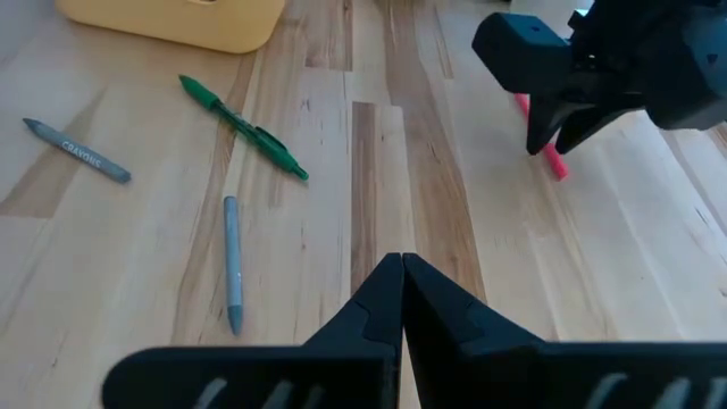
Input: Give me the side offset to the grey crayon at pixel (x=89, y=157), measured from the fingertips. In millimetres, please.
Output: left: 197 mm
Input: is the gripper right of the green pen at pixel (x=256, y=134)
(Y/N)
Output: Y
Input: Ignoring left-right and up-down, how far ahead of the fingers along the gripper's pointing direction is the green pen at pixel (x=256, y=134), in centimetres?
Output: 17.5 cm
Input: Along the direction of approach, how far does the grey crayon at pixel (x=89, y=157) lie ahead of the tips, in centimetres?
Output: 13.9 cm
